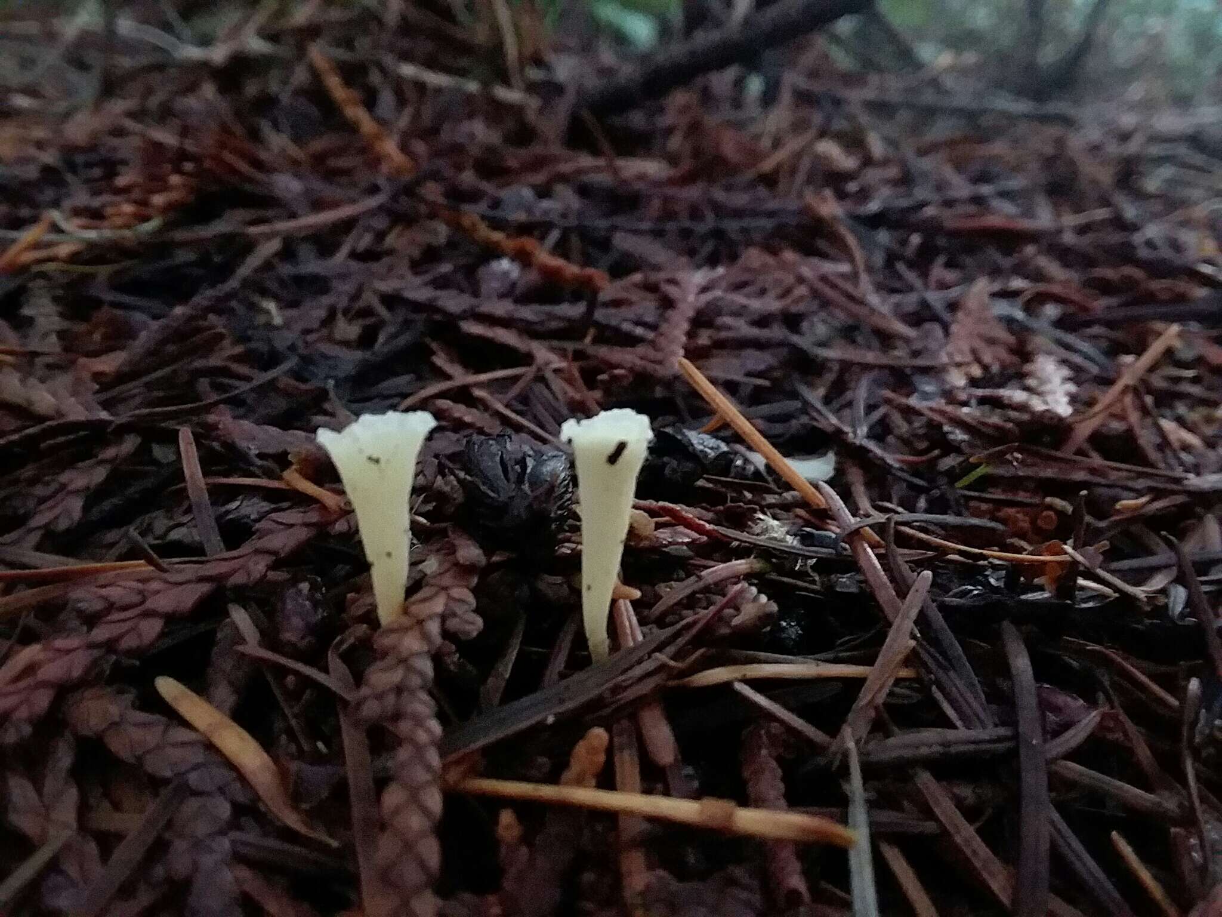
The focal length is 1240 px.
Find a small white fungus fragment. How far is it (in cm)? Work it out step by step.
Position in the image: (604, 506)
Edge pixels: (594, 658), (611, 411)
Size in pixels = sqrt((611 - 594)**2 + (658 - 411)**2) = 248 px
Real size ~ 1.6 cm
Depth = focal length * real size / size in pixels = 1240 * 1.6 / 248 = 8.0 cm
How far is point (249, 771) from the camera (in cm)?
7.7
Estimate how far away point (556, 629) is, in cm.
8.9
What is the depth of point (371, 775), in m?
0.078
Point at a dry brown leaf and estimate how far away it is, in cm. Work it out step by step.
Position in the image: (238, 753)
Edge pixels: (163, 675), (332, 844)
Size in pixels = sqrt((332 - 163)**2 + (844 - 675)**2) = 239 px
Real size ~ 1.5 cm
Depth = focal length * real size / size in pixels = 1240 * 1.5 / 239 = 7.8 cm
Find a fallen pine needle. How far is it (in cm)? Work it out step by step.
Position in the image: (672, 811)
Edge pixels: (456, 785), (855, 836)
Size in pixels = sqrt((855 - 456)**2 + (836 - 785)**2) = 402 px
Real size ~ 2.5 cm
Depth = focal length * real size / size in pixels = 1240 * 2.5 / 402 = 7.7 cm
